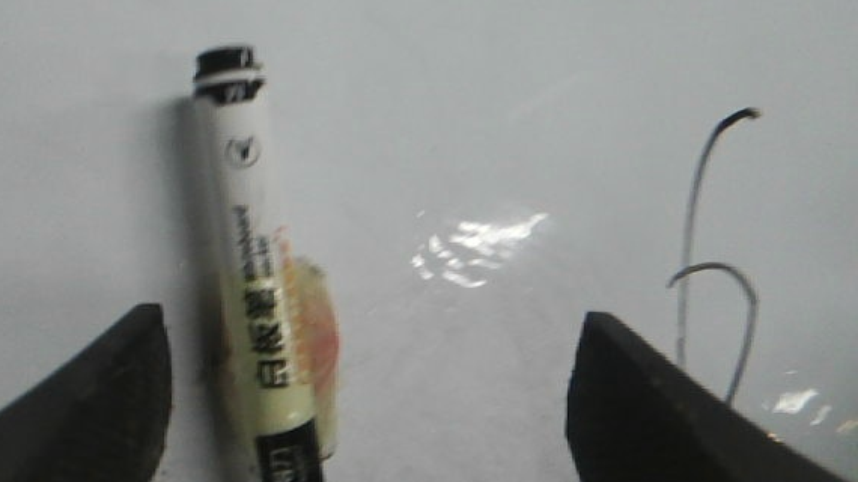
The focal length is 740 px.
Input: Sideways, where's the marker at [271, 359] compared to the fingertips? A rough figure will do.
Output: The side offset from the fingertips to the marker works out to 0.02 m left.
Input: Along the approach axis only, how far from the fingertips to the marker? A rough figure will do.
Output: The approach depth from the fingertips to the marker is about 0.03 m.
